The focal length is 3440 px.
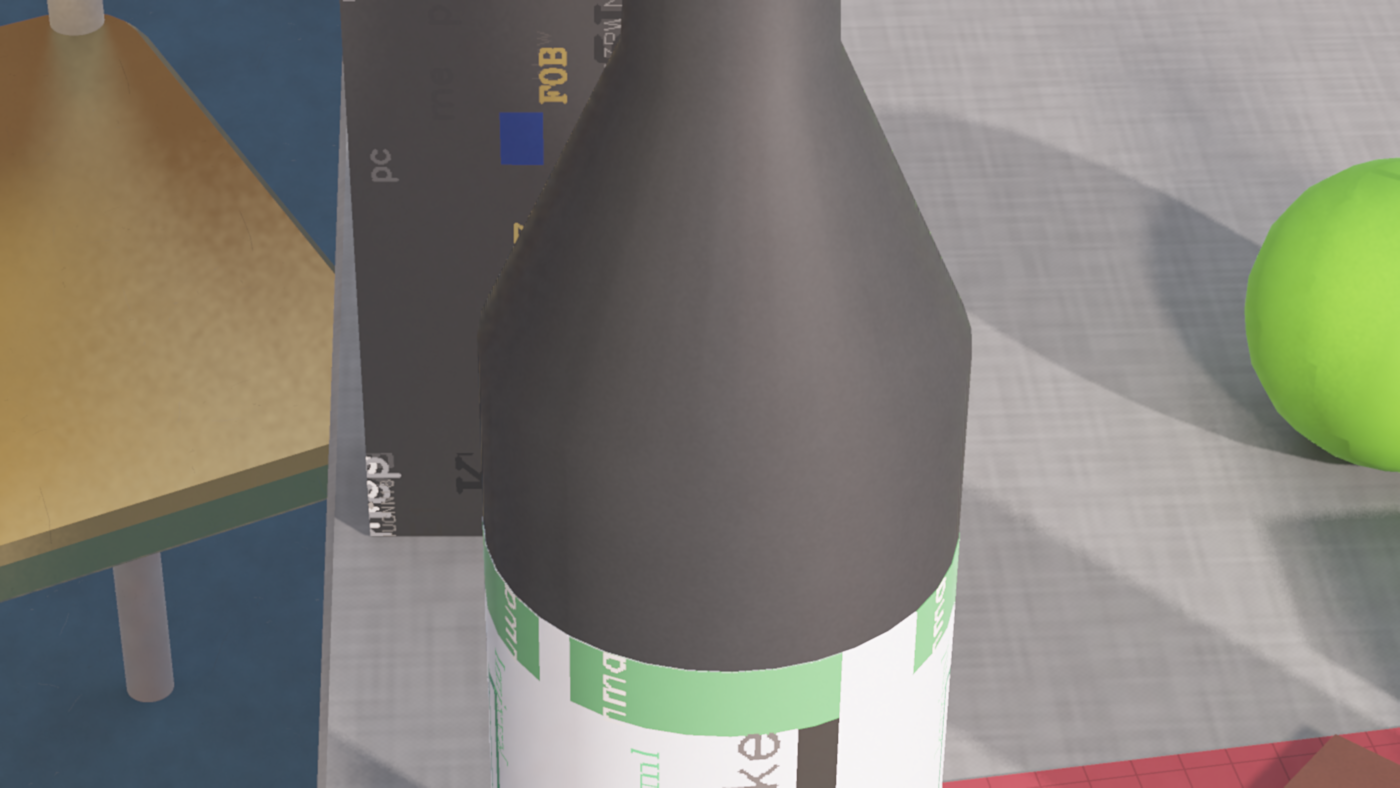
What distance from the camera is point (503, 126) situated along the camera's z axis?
28.27 inches

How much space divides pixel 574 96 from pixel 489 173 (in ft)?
0.086

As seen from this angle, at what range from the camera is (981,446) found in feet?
2.670

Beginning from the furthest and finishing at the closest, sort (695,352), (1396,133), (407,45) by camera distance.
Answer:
1. (1396,133)
2. (407,45)
3. (695,352)

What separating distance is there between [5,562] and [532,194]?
2.525ft

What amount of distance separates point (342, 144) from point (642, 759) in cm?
41.6

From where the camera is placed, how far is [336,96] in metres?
2.611

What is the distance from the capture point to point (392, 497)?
2.546 feet

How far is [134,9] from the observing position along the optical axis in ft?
8.899

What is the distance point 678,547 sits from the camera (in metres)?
0.506

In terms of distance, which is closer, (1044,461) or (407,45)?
(407,45)

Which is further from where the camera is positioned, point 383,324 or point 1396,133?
point 1396,133

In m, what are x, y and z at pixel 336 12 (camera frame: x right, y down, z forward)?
(-0.287, -0.301, 2.712)

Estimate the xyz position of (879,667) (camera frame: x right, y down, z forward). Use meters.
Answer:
(0.028, 0.042, 0.530)

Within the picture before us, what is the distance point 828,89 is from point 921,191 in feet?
1.354

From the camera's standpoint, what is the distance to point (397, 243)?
735 millimetres

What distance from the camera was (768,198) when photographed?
0.489 m

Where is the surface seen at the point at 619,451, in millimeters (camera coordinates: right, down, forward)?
(-12, 8, 500)

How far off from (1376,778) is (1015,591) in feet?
0.327

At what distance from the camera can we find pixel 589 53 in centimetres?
70.8

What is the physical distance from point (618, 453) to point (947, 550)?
0.209 ft

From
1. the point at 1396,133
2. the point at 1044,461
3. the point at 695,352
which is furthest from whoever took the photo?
the point at 1396,133

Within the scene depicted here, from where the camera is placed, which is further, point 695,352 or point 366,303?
point 366,303
